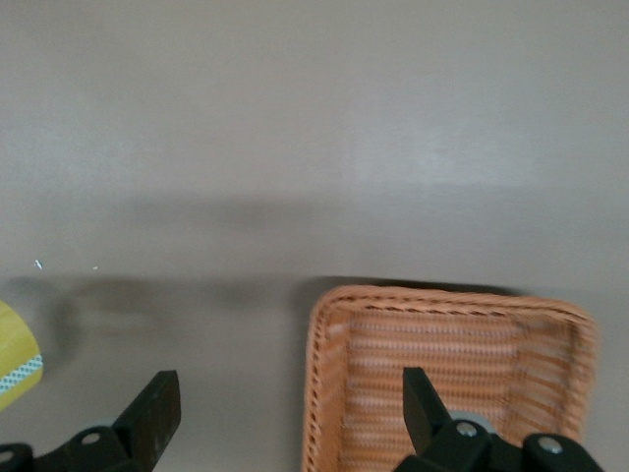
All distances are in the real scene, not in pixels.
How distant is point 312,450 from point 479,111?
1.172 ft

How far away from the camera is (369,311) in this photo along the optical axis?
0.385 m

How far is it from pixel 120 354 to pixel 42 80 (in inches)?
11.55

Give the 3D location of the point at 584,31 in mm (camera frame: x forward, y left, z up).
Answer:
(343, -243, 187)

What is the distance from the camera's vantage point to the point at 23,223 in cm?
39.8

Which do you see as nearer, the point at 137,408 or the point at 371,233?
the point at 137,408

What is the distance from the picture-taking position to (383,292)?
32.5 cm

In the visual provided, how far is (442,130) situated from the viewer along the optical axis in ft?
1.187

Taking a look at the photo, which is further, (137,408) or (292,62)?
(292,62)

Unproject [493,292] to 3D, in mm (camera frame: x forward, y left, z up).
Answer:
(379, -177, -55)

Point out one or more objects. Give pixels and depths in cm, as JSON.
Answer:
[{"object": "tape roll", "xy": [16, 364], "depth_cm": 29.1}, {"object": "basket", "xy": [448, 373], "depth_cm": 39.0}]

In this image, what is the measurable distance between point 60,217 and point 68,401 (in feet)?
0.675

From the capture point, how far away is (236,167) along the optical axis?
0.378 m

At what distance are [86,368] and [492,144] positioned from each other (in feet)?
1.588

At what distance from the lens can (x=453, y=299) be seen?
0.321 m

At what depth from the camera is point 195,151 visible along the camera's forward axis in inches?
14.89

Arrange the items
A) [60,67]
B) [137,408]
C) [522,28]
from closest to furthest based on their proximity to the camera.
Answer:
[137,408] → [522,28] → [60,67]

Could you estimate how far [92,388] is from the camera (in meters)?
0.417
